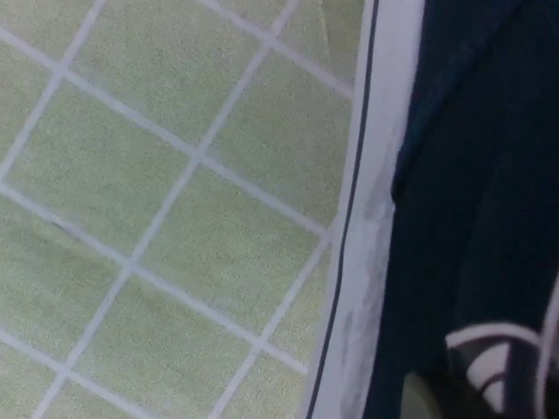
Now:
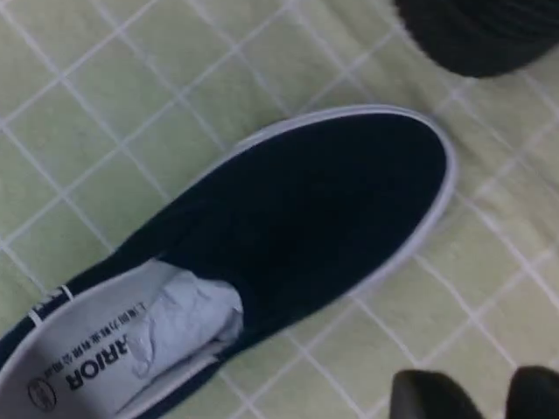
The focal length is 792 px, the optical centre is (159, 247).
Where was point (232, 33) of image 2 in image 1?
out of view
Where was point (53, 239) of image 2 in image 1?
[69, 152]
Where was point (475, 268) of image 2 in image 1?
out of view
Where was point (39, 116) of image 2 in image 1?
out of view
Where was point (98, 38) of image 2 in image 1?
out of view
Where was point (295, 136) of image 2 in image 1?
out of view
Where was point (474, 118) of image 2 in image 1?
out of view
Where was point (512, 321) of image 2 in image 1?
out of view
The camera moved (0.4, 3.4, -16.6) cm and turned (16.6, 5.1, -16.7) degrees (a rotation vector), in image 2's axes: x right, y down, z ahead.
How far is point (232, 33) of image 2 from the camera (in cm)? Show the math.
Match in image 1: out of view, so can't triangulate
Depth ≈ 42.7 cm
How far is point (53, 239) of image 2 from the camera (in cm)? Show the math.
Match in image 1: (69, 152)
Lens distortion: small
Without the rotation = (69, 152) rotated by (-16.6, -5.1, 16.7) degrees = (-5, 347)
Shift in y = 347 − 239 = 108 px
Pixels from centre = 347 − 247 = 100 px
Depth = (focal length × move down − pixels from centre × move ahead) ÷ shift = (792 × 3.4 − 100 × (-16.6)) ÷ 108 = (2692.8 − (-1660)) ÷ 108 = 4352.8 ÷ 108 = 40.3 cm
